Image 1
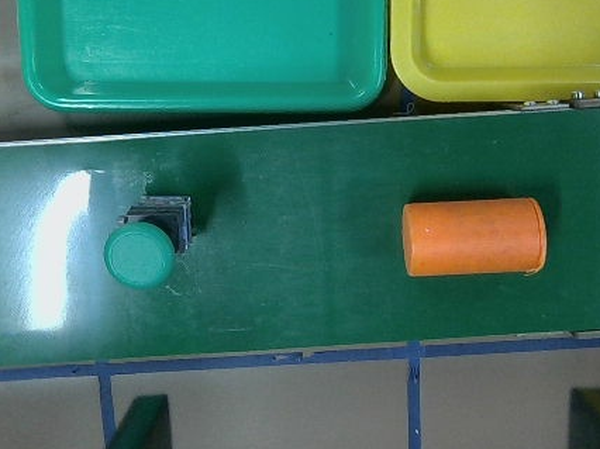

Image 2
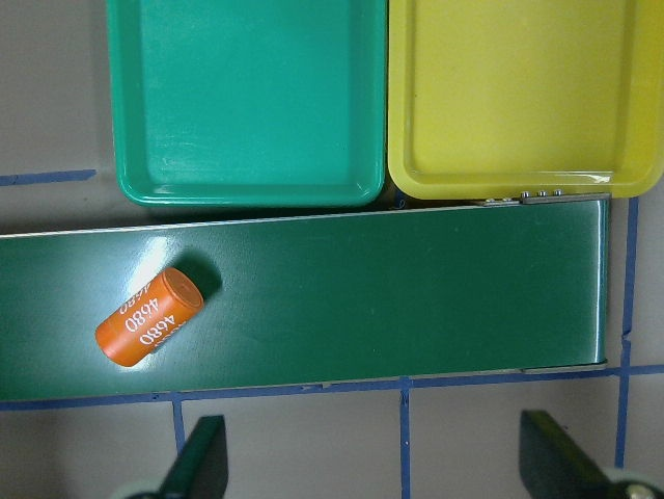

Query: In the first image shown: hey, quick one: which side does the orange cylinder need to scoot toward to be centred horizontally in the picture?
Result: left
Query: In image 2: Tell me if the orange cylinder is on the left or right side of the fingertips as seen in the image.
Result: left
